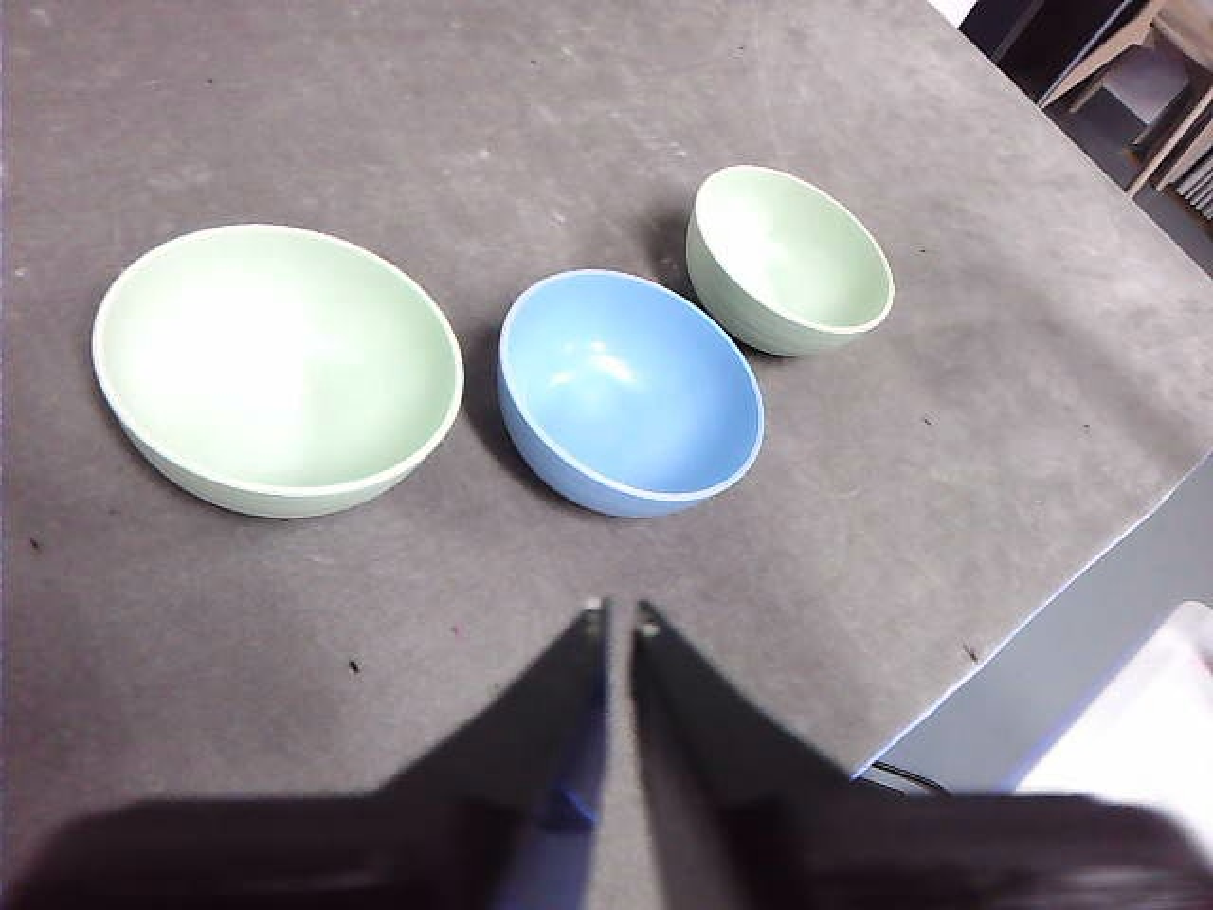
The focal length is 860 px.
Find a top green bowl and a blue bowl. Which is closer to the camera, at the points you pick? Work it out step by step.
Top green bowl: at (789, 273), depth ~ 57.6 cm
Blue bowl: at (630, 397), depth ~ 45.9 cm
Comparison: 45.9 < 57.6
Closer to the camera: blue bowl
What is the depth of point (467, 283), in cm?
47.9
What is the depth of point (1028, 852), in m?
0.05
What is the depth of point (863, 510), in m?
0.50
